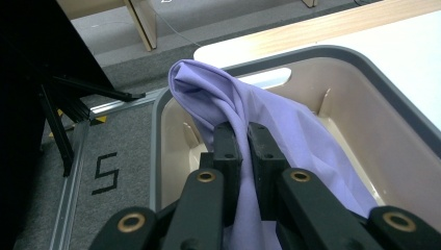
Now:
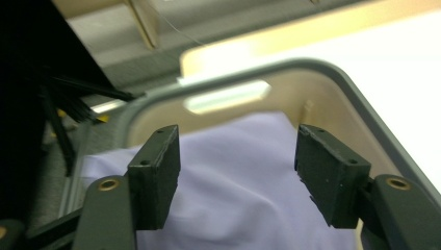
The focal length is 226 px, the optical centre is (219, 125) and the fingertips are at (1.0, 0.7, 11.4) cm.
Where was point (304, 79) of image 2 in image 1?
[323, 66]
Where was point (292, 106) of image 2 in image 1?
[311, 94]
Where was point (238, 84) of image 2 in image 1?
[264, 70]
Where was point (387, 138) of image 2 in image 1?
[419, 119]
